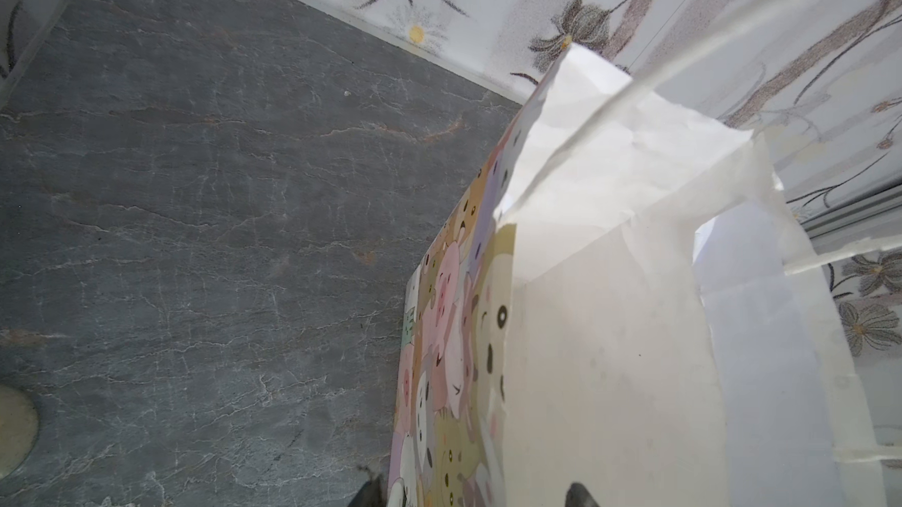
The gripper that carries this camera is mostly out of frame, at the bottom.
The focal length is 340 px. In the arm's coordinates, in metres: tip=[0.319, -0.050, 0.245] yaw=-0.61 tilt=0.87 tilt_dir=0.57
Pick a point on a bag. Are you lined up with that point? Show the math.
Bag: pixel (657, 378)
Spot straight below the gripper: (472, 499)
Error right in the image: about 0.142 m
Error up in the image: about 0.042 m
Image right, in the arm's axes = (cos(yaw), sin(yaw)) = (cos(-0.61), sin(-0.61)) = (0.820, -0.573)
Image up, in the arm's axes = (-sin(yaw), cos(yaw)) = (0.573, 0.820)
Move = error right * image right + error up * image up = 0.142 * (0.820, -0.573) + 0.042 * (0.573, 0.820) = (0.141, -0.047) m
New position = tip + move = (0.319, -0.050) + (0.141, -0.047) = (0.460, -0.097) m
Distance to move = sqrt(0.141^2 + (-0.047)^2) = 0.149 m
Lined up (within 0.02 m)? 0.149 >= 0.02, so no
